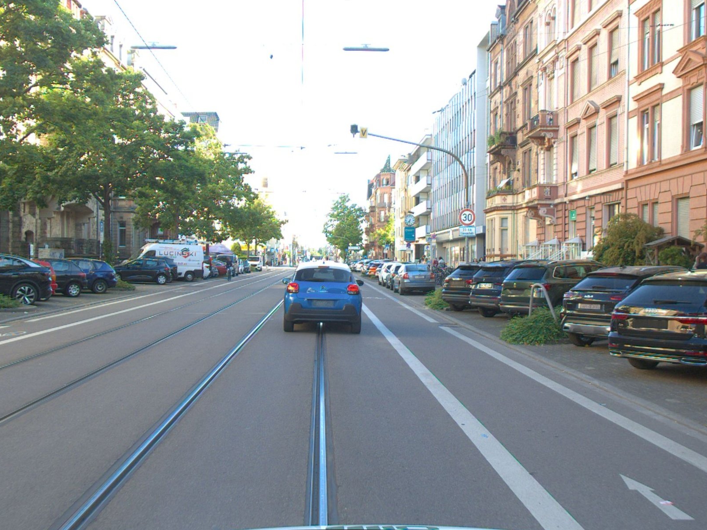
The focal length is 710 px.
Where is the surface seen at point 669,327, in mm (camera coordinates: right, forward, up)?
(4275, 9713, -798)

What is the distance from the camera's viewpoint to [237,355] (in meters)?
11.6

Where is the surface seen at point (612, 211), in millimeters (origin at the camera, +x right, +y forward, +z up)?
(11776, 32636, 2333)

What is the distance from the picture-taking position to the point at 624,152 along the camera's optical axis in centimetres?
3021

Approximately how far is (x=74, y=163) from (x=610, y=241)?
2349 cm

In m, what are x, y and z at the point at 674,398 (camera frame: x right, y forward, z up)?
(3.86, 8.65, -1.53)

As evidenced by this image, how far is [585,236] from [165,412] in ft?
100

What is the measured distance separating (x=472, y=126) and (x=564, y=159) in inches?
940

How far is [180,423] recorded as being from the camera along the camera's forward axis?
22.3 ft

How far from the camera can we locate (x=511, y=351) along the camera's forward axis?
1339cm

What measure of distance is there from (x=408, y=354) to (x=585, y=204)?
2505cm

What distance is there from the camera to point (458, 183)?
6678 cm

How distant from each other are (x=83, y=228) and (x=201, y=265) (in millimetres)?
8891

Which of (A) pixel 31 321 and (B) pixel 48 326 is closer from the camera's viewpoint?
(B) pixel 48 326

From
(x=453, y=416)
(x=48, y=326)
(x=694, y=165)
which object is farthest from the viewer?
(x=694, y=165)

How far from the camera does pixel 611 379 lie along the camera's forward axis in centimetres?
1016

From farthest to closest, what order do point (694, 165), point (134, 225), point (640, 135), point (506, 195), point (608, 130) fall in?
point (134, 225) → point (506, 195) → point (608, 130) → point (640, 135) → point (694, 165)

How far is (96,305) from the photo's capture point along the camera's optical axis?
25102 millimetres

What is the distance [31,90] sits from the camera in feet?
68.4

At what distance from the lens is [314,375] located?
9556 millimetres

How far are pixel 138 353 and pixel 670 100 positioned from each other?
22345mm

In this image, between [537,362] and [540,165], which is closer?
[537,362]

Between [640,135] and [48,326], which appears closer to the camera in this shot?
[48,326]
